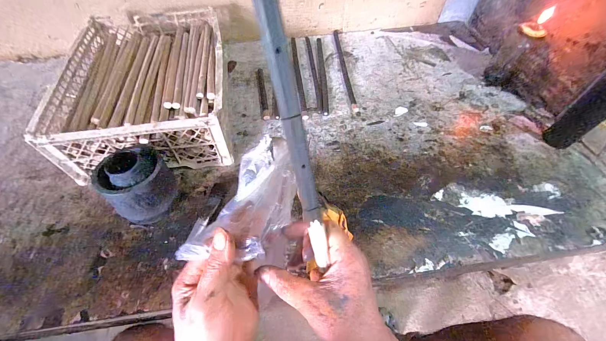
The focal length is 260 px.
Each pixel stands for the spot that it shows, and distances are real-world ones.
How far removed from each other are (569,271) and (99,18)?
4.857ft

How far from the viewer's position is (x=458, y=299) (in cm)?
87.1

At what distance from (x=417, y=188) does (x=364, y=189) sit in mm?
105

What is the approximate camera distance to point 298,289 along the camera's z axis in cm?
23.7

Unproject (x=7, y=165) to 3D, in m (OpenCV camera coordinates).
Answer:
(-0.620, -0.011, 0.544)

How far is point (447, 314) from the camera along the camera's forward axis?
83.9 cm

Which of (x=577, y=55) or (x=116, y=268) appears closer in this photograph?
(x=116, y=268)

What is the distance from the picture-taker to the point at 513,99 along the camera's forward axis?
0.652 m

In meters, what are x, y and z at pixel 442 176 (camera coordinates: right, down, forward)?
(0.285, 0.012, 0.532)

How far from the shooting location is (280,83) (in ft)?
2.287

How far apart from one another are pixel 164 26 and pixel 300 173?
0.715m

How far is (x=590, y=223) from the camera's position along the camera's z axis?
1.557 ft

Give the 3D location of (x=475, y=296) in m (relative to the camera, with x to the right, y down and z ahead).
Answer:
(0.579, 0.423, 0.870)

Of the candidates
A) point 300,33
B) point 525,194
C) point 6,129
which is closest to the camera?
point 525,194

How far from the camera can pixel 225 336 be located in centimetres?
22.0

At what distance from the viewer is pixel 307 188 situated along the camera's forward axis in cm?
20.9

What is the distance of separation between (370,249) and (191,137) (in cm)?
38.5

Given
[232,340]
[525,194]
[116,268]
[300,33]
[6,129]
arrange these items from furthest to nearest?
[300,33] → [6,129] → [525,194] → [116,268] → [232,340]

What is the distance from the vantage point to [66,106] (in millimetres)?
507

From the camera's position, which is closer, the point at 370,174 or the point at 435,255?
the point at 435,255

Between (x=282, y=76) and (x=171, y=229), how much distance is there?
18.72 inches

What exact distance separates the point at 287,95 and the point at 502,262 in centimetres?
57.1

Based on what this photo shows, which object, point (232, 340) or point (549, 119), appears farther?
point (549, 119)
